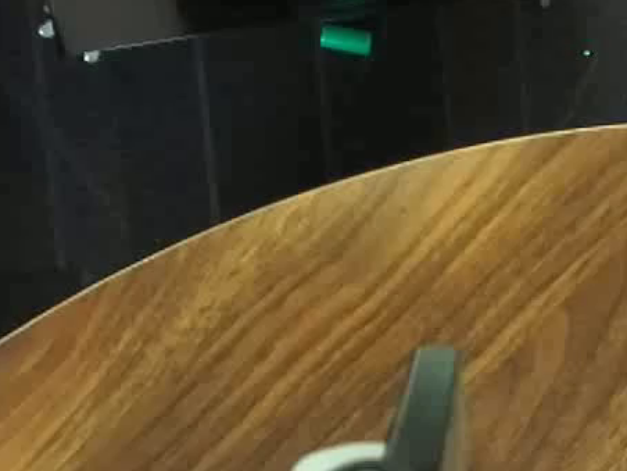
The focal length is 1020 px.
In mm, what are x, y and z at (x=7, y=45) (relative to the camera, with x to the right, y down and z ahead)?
(-364, -235, 1386)

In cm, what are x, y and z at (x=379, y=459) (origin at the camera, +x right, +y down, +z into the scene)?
(0.8, 2.7, 12.3)

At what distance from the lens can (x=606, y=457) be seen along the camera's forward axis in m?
0.308

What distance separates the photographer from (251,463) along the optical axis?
0.313 metres

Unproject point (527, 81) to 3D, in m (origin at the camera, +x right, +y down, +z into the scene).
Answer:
(0.290, -0.211, 1.366)

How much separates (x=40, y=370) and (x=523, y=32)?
115.0 cm

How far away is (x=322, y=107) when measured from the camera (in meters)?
1.380

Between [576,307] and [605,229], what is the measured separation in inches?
1.01

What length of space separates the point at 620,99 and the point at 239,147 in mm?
518

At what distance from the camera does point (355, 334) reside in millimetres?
308

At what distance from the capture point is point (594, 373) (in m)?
0.306

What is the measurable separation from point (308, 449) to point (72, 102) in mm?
1145

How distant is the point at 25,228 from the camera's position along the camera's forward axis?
1.421 metres

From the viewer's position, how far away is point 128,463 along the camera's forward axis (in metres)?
0.314

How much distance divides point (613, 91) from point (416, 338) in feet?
3.758

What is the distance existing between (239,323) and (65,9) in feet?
2.918

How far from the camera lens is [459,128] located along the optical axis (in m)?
1.375

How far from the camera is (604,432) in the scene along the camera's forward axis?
1.008ft
